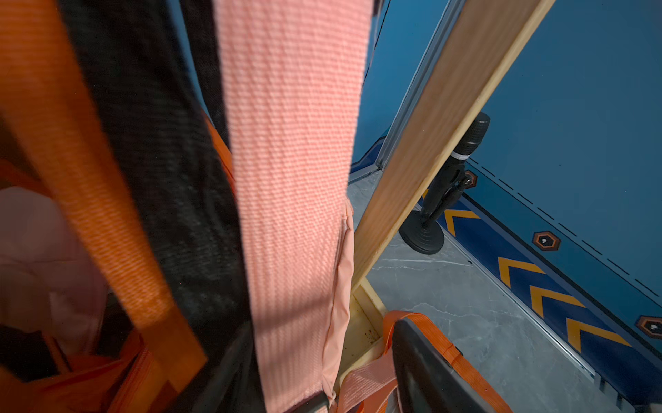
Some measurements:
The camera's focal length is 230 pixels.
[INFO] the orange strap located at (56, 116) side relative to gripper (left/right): left
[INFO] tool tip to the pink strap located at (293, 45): 0.09 m
